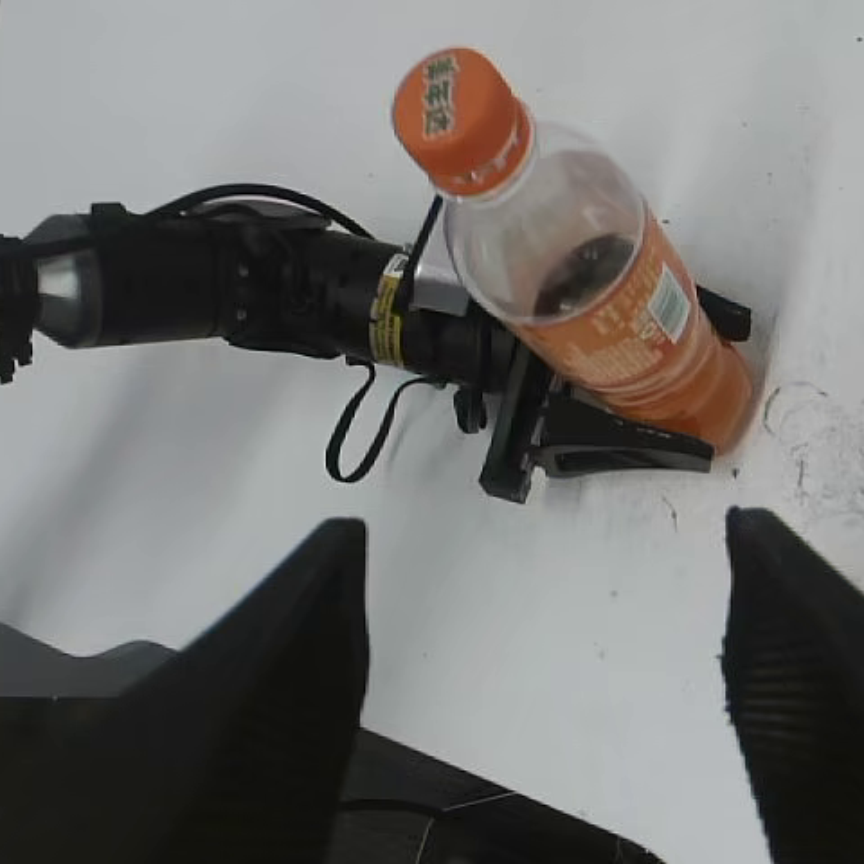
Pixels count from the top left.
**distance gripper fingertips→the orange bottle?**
about 141 millimetres

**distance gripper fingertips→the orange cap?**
about 125 millimetres

